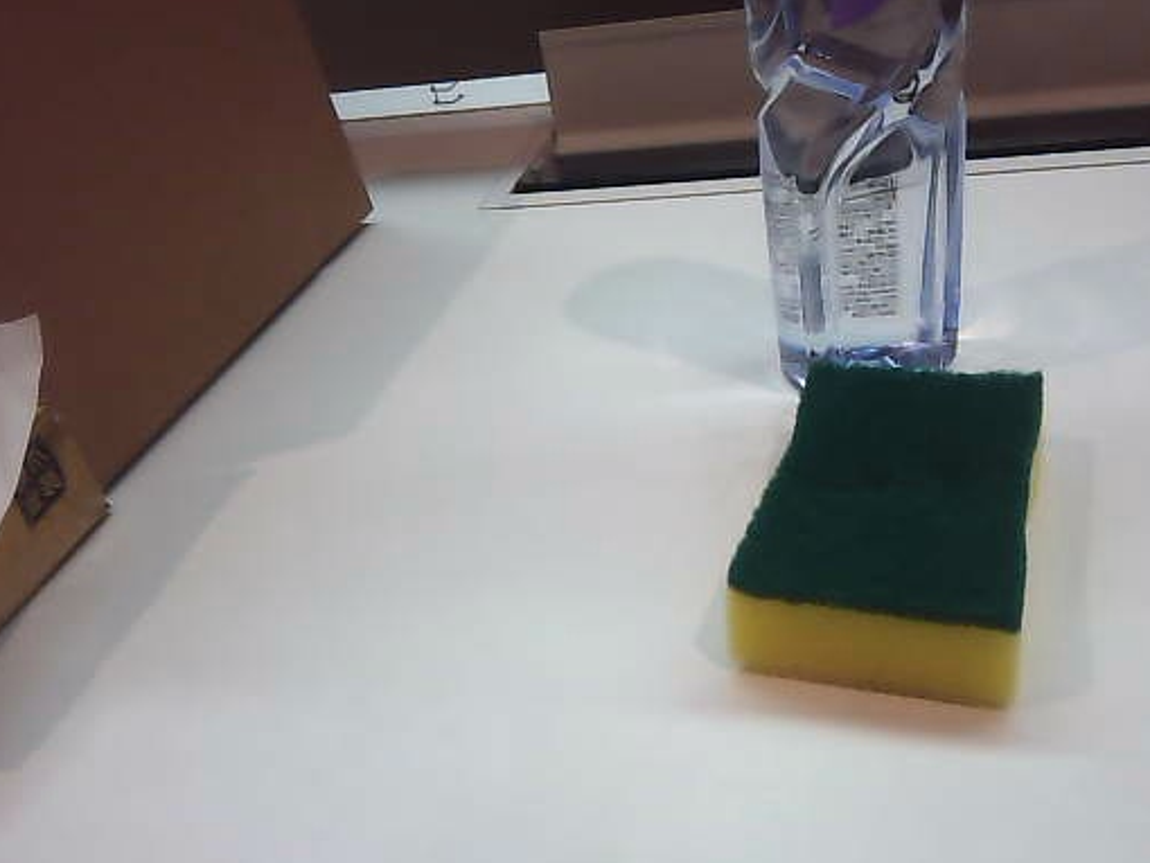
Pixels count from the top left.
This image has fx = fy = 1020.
width of the sponge: 7 cm
the sponge z-depth: 25 cm
